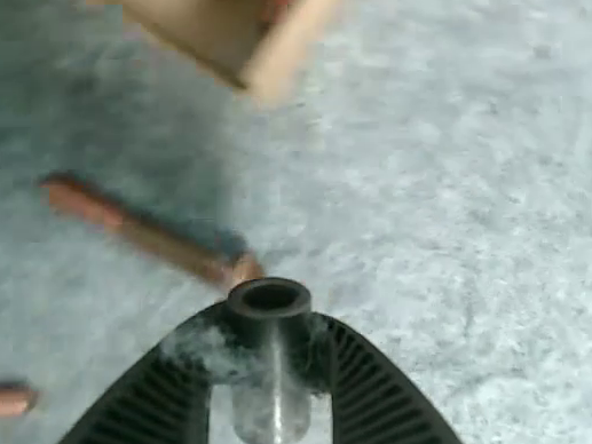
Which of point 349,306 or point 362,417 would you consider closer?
point 362,417

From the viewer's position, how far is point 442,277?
171 millimetres

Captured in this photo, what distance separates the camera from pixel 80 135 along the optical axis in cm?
16.4

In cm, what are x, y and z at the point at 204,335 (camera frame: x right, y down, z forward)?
(-1.9, 2.3, 10.5)

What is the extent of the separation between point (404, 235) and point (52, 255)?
4.54 inches

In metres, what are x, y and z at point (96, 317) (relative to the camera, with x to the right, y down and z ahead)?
(-0.066, 0.032, 0.173)

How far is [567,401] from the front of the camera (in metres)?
0.177

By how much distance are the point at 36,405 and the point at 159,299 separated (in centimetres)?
5.8

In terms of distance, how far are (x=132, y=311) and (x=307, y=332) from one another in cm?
8.5

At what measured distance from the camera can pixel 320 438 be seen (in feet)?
0.589

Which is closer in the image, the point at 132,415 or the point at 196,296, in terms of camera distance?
the point at 132,415

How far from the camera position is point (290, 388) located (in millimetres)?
109

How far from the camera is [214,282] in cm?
15.9

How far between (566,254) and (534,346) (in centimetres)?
3.3

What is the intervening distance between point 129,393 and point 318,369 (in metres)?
0.039

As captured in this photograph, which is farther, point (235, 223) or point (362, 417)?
point (235, 223)

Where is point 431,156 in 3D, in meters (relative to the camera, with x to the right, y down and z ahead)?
(0.043, -0.021, 0.165)

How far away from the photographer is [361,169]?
0.543 feet

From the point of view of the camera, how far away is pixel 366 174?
0.543 ft

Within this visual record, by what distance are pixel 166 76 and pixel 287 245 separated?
0.066 m

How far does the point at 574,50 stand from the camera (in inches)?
6.28
